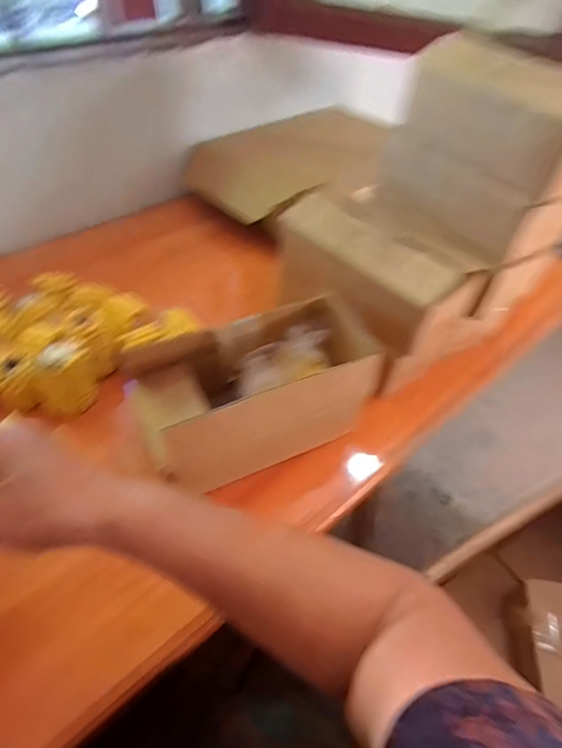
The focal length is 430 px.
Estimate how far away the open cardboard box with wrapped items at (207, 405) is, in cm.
43.3
